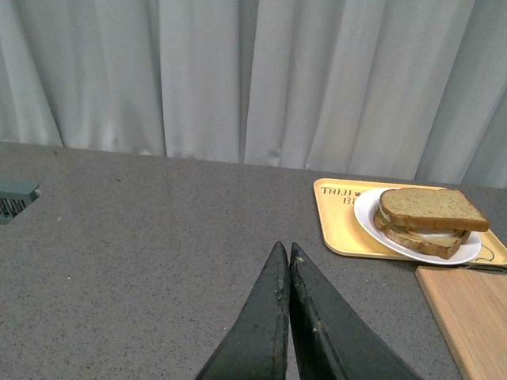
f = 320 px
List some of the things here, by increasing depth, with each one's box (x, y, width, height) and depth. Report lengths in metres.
wooden cutting board: [416, 266, 91, 114]; 0.421 m
bread sandwich: [373, 188, 117, 71]; 0.482 m
yellow tray: [314, 178, 193, 87]; 0.550 m
white plate: [354, 188, 127, 77]; 0.585 m
gray curtain: [0, 0, 507, 188]; 0.622 m

